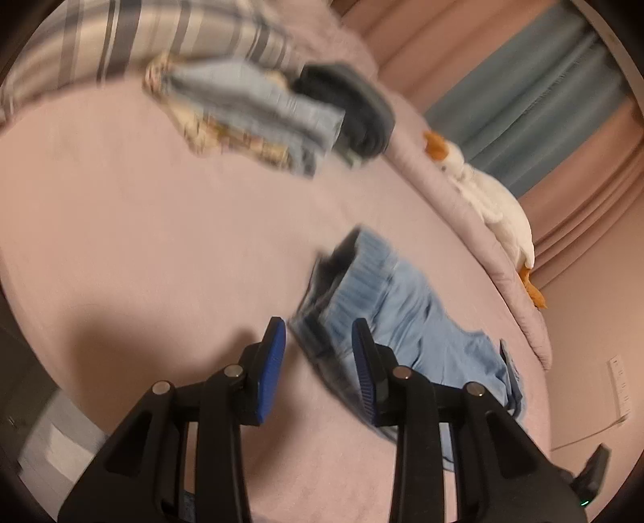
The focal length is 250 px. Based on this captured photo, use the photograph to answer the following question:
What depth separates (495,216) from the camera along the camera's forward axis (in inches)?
26.38

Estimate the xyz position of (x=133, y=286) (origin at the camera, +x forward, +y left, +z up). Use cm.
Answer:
(11.5, 11.2, -1.3)

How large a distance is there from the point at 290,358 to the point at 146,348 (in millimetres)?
94

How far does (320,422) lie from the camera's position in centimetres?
14.1

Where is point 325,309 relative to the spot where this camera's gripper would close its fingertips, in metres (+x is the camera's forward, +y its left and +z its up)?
(0.028, -0.002, 0.006)

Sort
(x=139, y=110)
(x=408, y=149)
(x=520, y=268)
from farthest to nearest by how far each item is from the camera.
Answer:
(x=520, y=268)
(x=408, y=149)
(x=139, y=110)

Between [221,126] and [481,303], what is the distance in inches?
23.07

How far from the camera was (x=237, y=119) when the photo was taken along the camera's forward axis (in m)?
0.223

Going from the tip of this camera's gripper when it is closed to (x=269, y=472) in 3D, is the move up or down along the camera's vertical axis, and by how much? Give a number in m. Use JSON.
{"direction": "down", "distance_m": 0.086}

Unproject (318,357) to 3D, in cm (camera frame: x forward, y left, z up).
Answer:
(16.0, 0.3, -6.4)

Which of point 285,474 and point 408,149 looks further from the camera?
point 408,149

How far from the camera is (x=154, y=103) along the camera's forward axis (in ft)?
0.647

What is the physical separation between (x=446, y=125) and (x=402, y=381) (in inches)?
55.23

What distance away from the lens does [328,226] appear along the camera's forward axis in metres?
0.267

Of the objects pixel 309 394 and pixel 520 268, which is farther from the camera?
pixel 520 268

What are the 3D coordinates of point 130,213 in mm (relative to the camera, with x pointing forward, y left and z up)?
(133, 136, 36)

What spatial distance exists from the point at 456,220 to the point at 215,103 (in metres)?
0.594

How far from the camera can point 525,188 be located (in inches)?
40.83

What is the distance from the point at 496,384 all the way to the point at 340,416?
0.933ft

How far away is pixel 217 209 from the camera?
18.8 cm

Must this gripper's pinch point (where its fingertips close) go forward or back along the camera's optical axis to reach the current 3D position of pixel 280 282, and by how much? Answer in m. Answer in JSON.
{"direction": "forward", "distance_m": 0.058}

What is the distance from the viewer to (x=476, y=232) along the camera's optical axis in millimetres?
579

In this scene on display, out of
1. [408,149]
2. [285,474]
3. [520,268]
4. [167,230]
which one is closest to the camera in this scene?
[285,474]

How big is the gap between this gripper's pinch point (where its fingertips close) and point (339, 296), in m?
0.035

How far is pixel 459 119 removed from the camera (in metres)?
0.995

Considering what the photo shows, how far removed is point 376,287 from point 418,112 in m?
1.311
